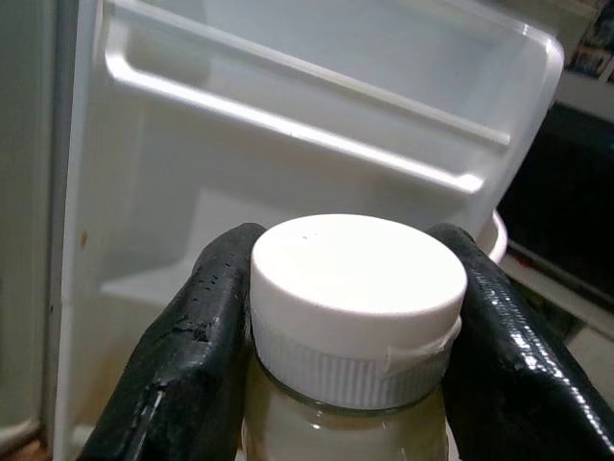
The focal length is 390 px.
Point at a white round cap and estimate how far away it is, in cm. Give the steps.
Pixel: (357, 295)
Endpoints: (251, 297), (460, 326)
Apparent span = √((460 - 251)² + (326 - 297)²) = 211 px
Physical span ≈ 3.4 cm
Depth = focal length · physical span / apparent span = 390 · 3.4 / 211 = 6.3 cm
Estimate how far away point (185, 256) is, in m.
0.423
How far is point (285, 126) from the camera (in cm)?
29.1
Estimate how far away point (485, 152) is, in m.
0.324
